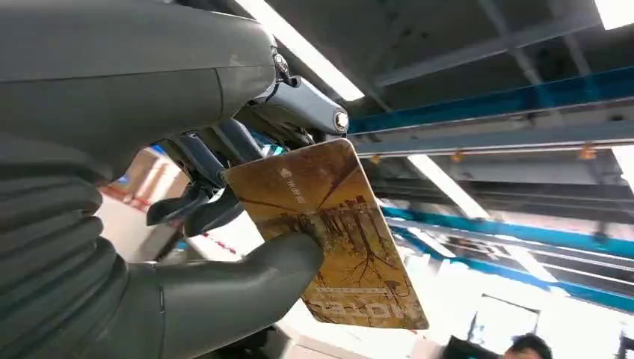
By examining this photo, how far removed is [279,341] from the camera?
44.6 centimetres
